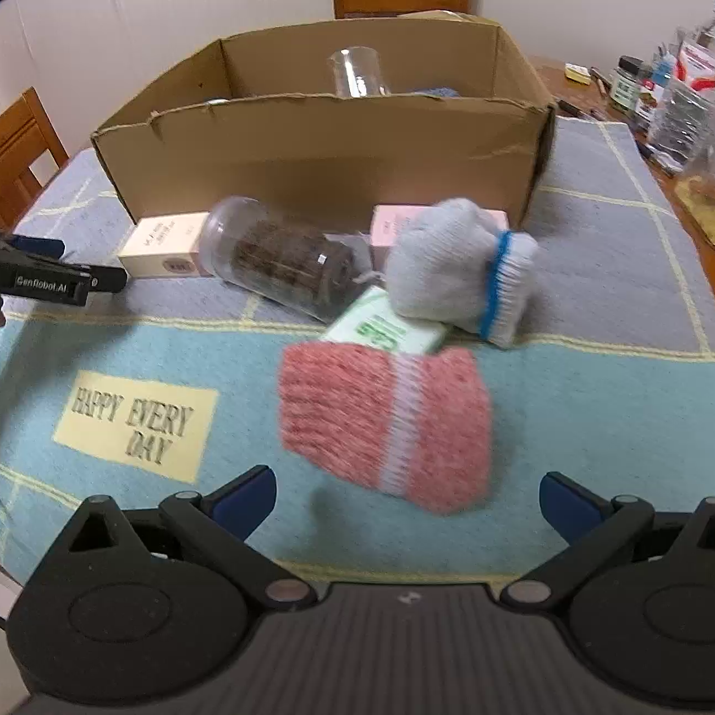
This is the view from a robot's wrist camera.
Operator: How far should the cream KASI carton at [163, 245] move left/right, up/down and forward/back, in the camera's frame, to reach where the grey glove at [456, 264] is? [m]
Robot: 0.186 m to the right; 0.043 m down; 0.067 m back.
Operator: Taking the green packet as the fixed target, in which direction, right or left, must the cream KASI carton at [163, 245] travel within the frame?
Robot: Right.
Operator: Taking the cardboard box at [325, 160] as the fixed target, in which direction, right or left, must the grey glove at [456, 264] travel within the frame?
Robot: Left.
